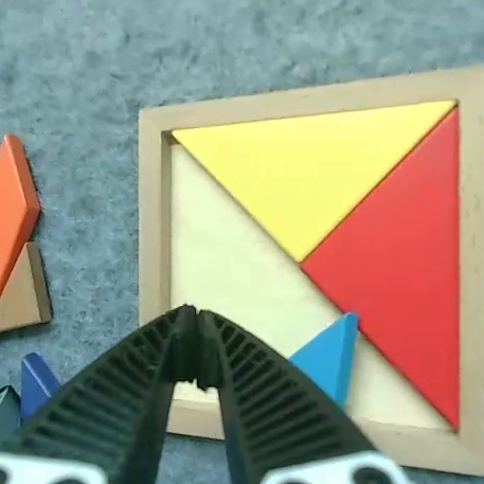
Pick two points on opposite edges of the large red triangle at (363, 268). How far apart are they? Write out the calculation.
True size ≈ 4.8 cm
Edges: (302, 268), (458, 268)
Apparent size = 458 − 302 = 156 px
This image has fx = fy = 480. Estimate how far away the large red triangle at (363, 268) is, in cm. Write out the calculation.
Distance from the camera = focal length × true size ÷ apparent size = 480 × 4.8 ÷ 156 = 14.8 cm
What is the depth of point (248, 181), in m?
0.171
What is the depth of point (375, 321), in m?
0.154
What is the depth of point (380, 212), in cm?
15.4
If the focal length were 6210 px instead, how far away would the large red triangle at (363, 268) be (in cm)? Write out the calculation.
Distance from the camera = focal length × true size ÷ apparent size = 6210 × 4.8 ÷ 156 = 191.1 cm
